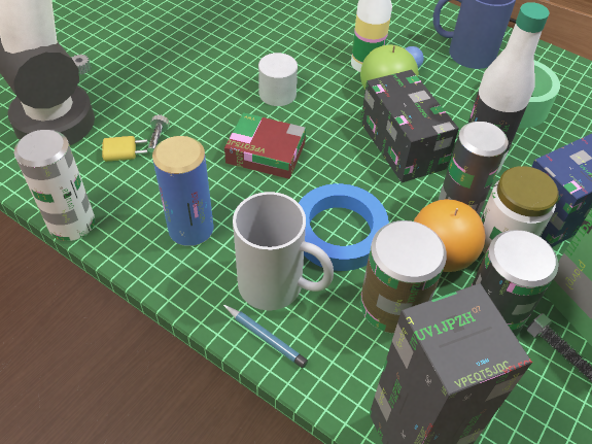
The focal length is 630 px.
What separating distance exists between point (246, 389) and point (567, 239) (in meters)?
0.903

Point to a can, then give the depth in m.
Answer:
(401,272), 0.598 m

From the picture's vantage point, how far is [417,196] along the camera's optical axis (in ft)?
2.629

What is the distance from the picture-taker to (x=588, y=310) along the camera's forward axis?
26.00 inches

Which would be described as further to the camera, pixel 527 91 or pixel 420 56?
pixel 420 56

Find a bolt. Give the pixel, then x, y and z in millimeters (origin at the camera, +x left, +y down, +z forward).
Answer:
(567, 352), at (-282, 136, 653)

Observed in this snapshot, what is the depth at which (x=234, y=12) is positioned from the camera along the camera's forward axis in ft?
3.380

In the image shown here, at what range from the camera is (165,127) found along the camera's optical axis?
84.9 cm

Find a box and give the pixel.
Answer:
[265, 145]

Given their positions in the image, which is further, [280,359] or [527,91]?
[527,91]

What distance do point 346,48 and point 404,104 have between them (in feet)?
0.756

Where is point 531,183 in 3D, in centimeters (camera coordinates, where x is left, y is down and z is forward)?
(-25.6, -4.1, 68.1)

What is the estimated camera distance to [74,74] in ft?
2.544

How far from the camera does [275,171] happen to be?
0.809 metres

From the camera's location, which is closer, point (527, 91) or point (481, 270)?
point (481, 270)

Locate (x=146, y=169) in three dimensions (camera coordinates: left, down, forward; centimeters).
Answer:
(19.1, -6.7, 81.6)

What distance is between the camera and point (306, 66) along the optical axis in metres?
0.953

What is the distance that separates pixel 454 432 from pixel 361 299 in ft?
0.658

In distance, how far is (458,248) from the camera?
2.224 feet

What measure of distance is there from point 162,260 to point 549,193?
43.5cm
